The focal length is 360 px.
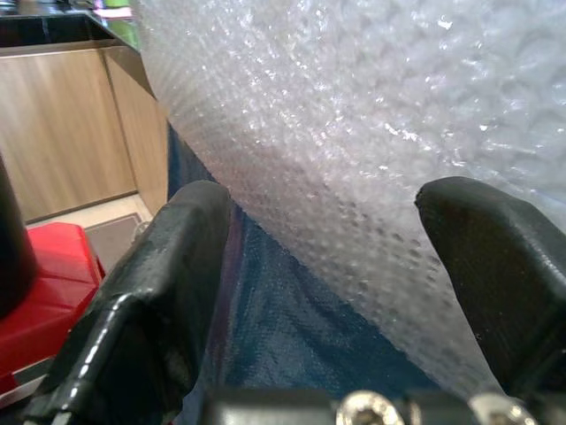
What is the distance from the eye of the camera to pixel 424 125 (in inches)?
4.08

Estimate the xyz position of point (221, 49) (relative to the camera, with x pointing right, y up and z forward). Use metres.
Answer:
(-0.031, 0.078, 0.180)

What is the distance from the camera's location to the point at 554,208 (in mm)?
87

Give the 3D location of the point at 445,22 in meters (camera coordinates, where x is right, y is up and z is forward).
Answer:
(0.041, 0.046, 0.091)

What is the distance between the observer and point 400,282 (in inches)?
5.33

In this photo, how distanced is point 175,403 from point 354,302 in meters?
0.125

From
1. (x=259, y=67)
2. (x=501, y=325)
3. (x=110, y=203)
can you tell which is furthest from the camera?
(x=110, y=203)

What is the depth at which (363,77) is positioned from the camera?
0.377 feet

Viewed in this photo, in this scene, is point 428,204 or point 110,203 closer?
point 428,204

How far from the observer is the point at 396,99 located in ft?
0.354

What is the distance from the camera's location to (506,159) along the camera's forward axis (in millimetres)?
89

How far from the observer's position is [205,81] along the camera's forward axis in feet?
0.664

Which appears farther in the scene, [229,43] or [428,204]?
[229,43]

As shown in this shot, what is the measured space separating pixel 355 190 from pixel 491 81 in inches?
2.25

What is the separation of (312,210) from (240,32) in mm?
87

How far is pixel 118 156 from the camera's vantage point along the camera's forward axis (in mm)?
1018

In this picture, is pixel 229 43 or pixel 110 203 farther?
pixel 110 203

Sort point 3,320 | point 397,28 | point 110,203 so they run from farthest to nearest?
point 110,203 > point 3,320 > point 397,28

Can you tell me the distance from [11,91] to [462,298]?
49.13 inches

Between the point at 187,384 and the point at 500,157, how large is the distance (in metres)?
0.089

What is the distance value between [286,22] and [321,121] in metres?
0.040

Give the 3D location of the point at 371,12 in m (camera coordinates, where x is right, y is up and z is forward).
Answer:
(0.026, 0.056, 0.104)

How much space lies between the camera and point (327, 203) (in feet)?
0.491
